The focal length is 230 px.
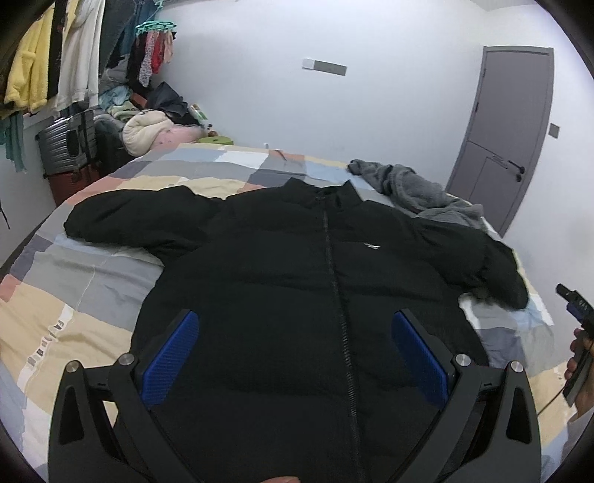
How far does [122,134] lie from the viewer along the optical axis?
1.22 meters

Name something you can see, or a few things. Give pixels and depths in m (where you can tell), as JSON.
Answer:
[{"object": "grey fleece garment", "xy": [416, 190], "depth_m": 0.682}, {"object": "grey door", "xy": [509, 123]}, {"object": "black puffer jacket", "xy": [297, 268], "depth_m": 0.371}, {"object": "patchwork quilt", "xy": [74, 297]}]

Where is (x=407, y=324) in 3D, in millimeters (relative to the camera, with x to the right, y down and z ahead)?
(51, 36, 90)

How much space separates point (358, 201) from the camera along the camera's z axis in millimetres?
566

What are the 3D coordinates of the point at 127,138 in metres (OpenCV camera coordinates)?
(-1.255, -0.800, 1.240)

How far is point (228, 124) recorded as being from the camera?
171.4cm

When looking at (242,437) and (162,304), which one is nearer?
(242,437)

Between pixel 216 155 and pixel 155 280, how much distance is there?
675 millimetres

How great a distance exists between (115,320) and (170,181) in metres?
0.50

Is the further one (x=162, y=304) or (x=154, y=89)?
(x=154, y=89)

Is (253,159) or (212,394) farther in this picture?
(253,159)

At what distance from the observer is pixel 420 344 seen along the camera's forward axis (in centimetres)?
7.6

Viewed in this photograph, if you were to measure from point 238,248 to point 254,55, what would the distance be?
1.80 metres

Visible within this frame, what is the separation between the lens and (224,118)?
1.68 m

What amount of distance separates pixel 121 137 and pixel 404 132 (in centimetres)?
230.4

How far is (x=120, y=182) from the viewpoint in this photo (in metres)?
0.60

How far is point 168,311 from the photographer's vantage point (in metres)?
0.27

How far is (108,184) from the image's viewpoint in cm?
58.4
